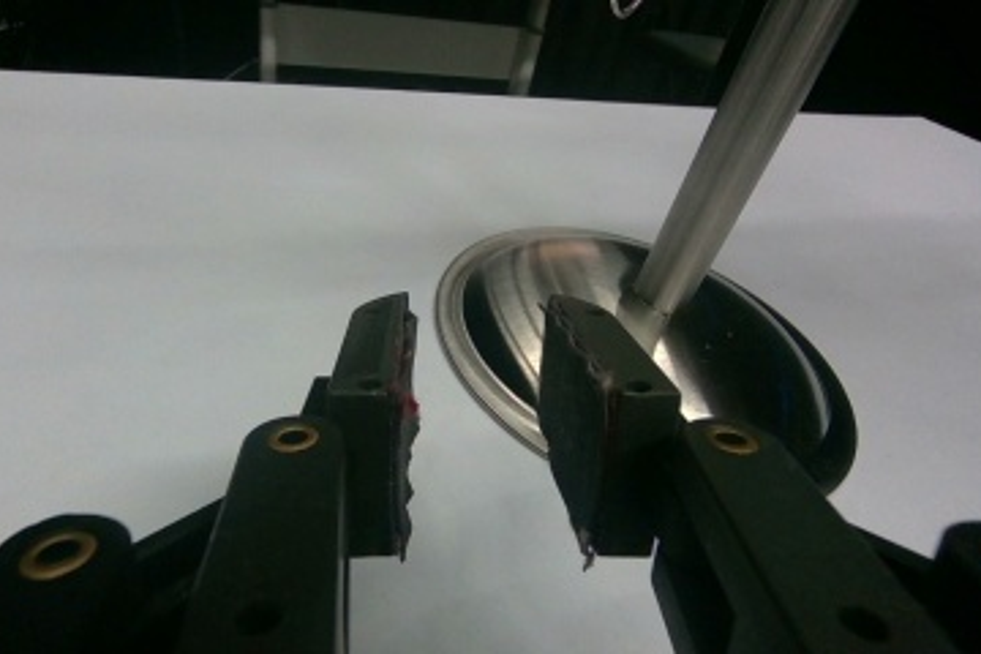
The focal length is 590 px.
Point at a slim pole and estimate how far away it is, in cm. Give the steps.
Location: (731, 151)
Endpoints: (698, 147), (758, 179)
Span in pixels = sqrt((758 - 698)^2 + (179 - 147)^2) = 68 px
Physical span: about 1.9 cm
Distance from the camera = focal length * physical span / span in pixels = 590 * 1.9 / 68 = 16.5 cm
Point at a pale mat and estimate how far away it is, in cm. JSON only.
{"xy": [115, 273], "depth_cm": 19.9}
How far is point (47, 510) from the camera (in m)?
0.131
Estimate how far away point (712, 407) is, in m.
0.185
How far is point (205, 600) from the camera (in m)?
0.050
